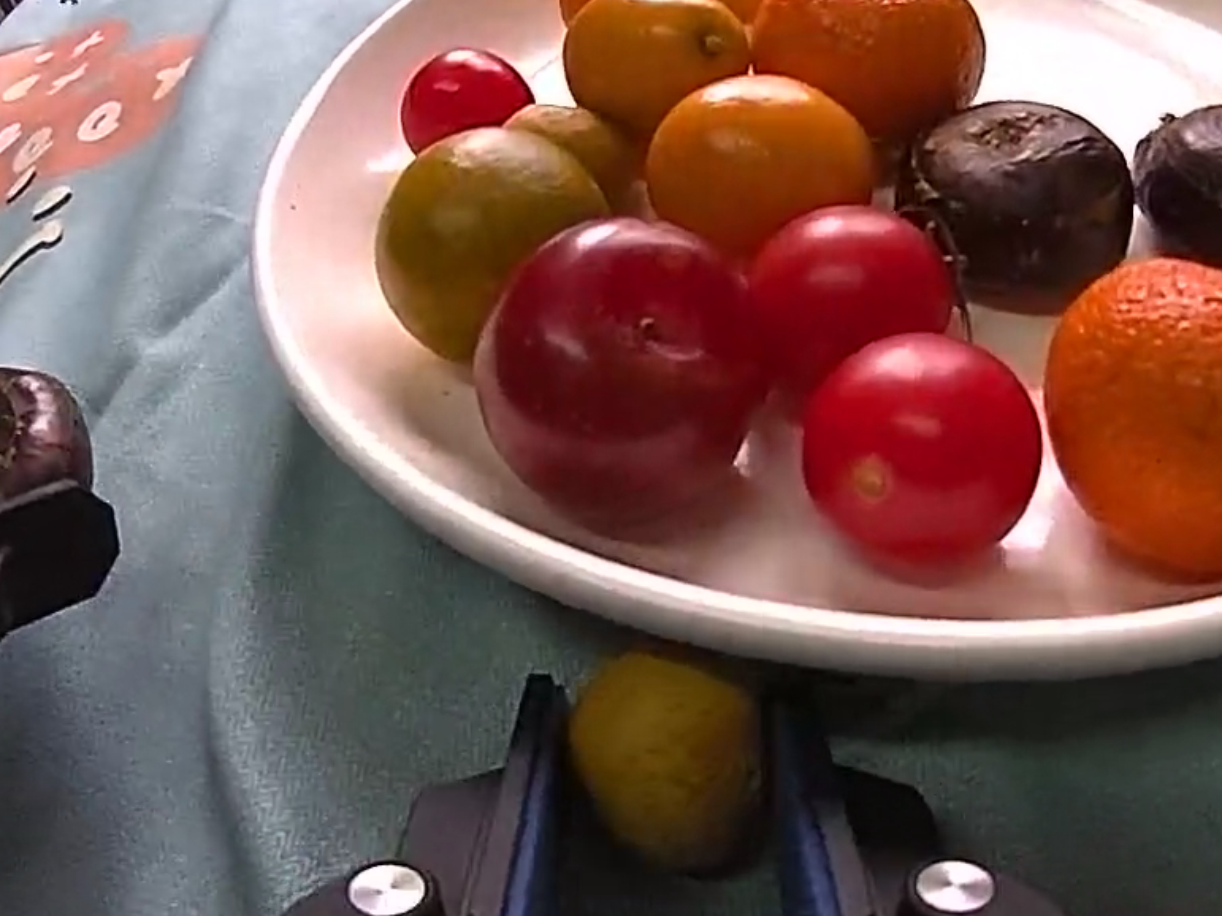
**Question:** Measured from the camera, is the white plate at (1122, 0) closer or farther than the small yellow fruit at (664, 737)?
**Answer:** Farther.

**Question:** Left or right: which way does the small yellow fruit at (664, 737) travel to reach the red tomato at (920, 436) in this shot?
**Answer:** Right.

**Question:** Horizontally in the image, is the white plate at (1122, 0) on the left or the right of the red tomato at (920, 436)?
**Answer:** Right.

